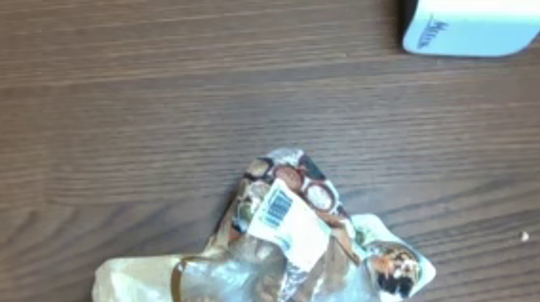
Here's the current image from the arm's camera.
How wide is the white label from the gripper's point of view, in mm? Roughly is fine.
around 30 millimetres
Figure out the length of the white label. Report lengths in mm. Roughly is fine.
around 48 millimetres
